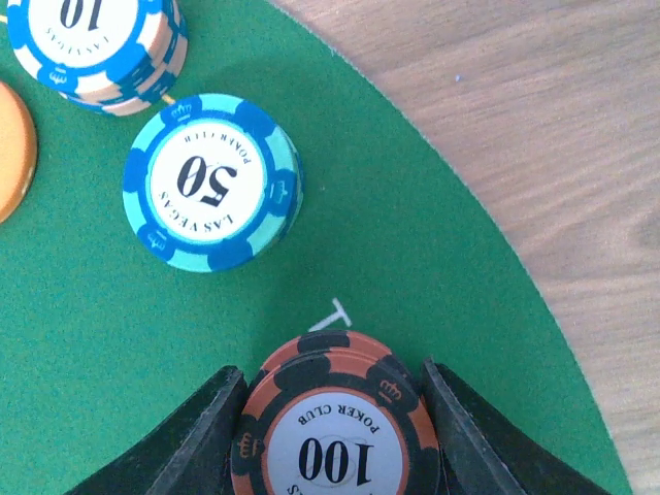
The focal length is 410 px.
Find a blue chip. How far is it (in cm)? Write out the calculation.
Location: (213, 186)
Edges: (140, 238), (278, 127)
Apparent size = √((278 - 140)² + (238 - 127)²) = 177 px
True size ≈ 3.9 cm
Distance = focal length × true size / apparent size = 410 × 3.9 / 177 = 9.0 cm
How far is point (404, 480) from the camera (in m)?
0.077
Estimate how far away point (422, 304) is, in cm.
9.7
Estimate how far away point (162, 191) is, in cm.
8.9
